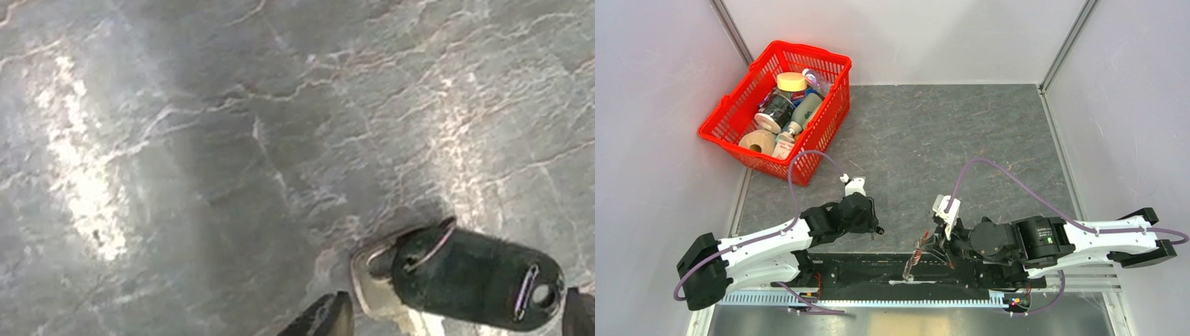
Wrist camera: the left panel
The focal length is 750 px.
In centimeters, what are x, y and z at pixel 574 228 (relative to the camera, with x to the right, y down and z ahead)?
(7.2, 1.5, 18.7)

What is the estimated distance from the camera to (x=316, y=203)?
0.592ft

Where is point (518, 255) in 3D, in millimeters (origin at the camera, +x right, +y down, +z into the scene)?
(56, 22, 184)

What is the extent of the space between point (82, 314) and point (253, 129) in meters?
0.06

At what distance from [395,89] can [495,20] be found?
0.097ft

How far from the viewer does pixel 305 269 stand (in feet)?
0.60

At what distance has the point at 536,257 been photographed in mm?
186

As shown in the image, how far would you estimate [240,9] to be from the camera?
173 mm

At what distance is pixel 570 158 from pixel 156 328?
10.9cm

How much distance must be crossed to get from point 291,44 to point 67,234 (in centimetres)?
6.4

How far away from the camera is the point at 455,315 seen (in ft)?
0.60

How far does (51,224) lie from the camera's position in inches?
6.96

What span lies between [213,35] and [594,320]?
0.10 meters

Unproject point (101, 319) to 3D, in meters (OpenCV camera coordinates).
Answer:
(-0.043, 0.035, 0.181)

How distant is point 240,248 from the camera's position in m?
0.18

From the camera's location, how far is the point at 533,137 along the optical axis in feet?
0.60

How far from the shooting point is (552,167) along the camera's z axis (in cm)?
18.4

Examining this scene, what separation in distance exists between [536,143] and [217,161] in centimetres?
7.8
